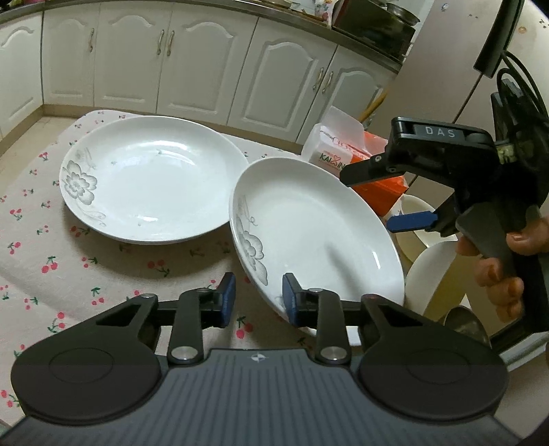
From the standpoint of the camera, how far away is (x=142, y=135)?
0.22 m

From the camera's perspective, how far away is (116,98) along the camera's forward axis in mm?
1050

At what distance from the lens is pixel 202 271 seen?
6.50 inches

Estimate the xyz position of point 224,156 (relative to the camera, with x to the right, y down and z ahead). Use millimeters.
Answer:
(-37, -55, 235)

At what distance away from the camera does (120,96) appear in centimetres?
104.7

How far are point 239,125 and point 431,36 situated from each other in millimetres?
1011

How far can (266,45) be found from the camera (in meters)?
0.96

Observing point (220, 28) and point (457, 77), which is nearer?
point (457, 77)

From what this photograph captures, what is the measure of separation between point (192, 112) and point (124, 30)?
1.886 feet

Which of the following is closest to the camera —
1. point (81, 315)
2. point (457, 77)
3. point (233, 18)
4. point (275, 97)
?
point (81, 315)

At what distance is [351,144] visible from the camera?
243 millimetres

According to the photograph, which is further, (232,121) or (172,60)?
(232,121)

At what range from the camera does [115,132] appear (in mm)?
205

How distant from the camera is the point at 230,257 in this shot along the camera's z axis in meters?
0.18

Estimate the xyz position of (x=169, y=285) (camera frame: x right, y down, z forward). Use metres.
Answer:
(-0.059, 0.045, 0.149)

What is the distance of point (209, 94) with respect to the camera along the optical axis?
112.0cm

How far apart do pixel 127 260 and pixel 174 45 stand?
1.14 metres

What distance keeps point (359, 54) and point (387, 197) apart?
3.635 ft

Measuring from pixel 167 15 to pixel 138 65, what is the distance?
28.5cm

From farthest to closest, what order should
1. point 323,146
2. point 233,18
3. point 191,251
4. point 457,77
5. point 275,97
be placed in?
point 275,97 → point 233,18 → point 457,77 → point 323,146 → point 191,251

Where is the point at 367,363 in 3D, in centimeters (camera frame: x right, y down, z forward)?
(2.6, 3.6, 5.0)

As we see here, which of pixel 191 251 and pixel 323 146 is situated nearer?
pixel 191 251

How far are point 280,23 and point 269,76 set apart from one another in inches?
10.78
